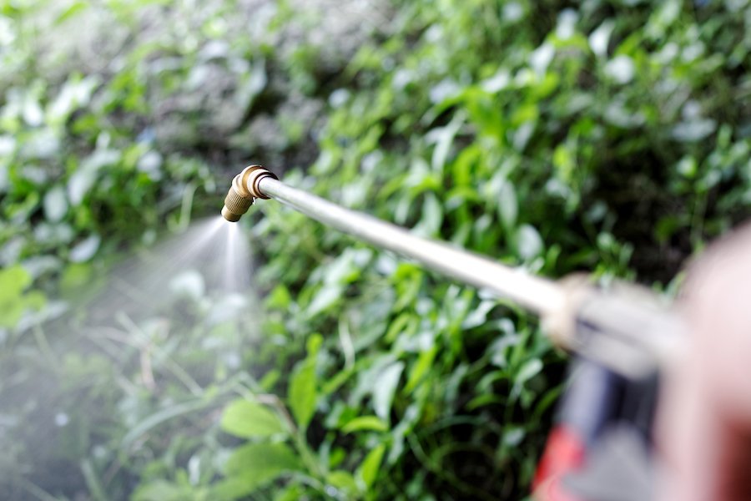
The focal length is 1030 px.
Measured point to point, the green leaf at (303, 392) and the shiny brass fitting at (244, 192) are 24.1cm apart.
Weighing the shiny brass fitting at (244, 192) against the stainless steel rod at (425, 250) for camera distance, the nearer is the stainless steel rod.
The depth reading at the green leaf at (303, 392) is 80.4cm.
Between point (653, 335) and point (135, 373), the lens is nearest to point (653, 335).
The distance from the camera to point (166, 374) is 103.9cm.
